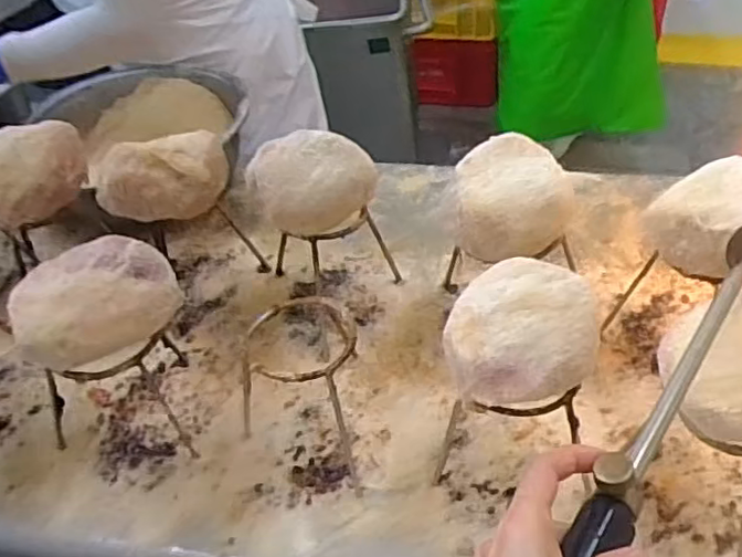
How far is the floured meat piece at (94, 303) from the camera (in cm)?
61.3
